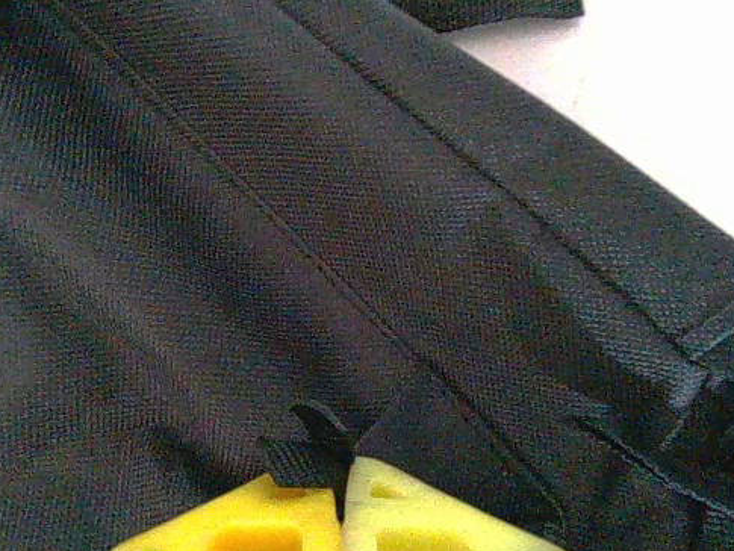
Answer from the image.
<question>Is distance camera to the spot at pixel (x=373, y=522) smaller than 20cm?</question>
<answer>Yes.</answer>
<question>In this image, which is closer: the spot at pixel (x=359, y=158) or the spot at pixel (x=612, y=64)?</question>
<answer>The spot at pixel (x=359, y=158).</answer>
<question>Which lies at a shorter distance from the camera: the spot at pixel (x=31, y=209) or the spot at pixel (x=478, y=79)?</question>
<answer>The spot at pixel (x=478, y=79).</answer>
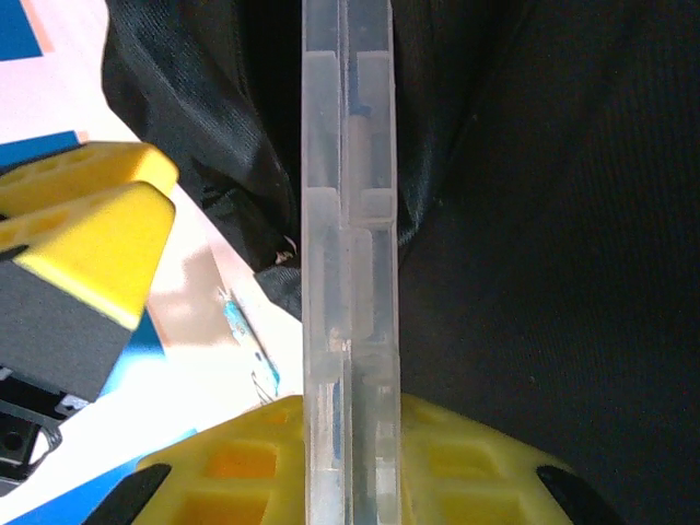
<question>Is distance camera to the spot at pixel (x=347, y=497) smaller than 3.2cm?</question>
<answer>No.</answer>
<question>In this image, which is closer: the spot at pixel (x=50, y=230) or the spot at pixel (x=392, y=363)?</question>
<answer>The spot at pixel (x=392, y=363).</answer>
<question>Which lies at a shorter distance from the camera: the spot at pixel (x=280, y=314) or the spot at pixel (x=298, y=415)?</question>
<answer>The spot at pixel (x=298, y=415).</answer>
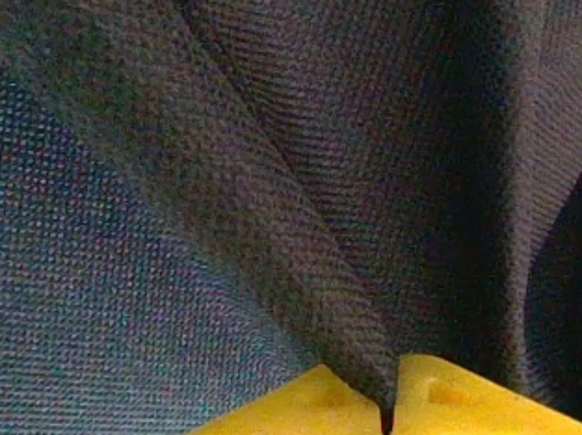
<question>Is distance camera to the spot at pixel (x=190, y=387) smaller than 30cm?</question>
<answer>Yes.</answer>
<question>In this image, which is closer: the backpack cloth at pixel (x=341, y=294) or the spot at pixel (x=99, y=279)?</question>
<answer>The backpack cloth at pixel (x=341, y=294).</answer>
